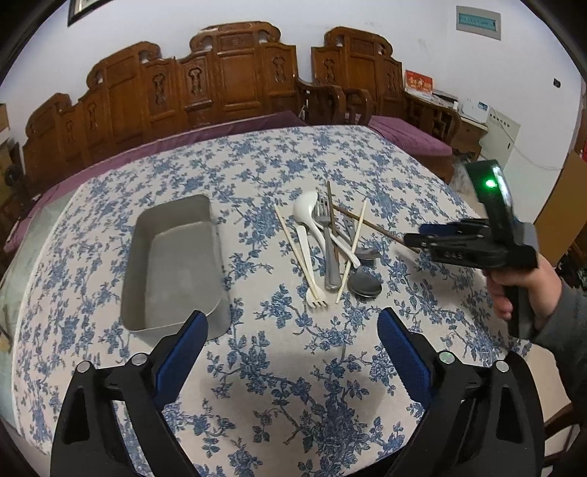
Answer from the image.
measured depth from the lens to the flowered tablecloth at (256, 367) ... 209 millimeters
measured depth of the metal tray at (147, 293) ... 259 millimeters
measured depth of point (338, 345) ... 225 millimeters
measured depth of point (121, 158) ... 882 millimeters
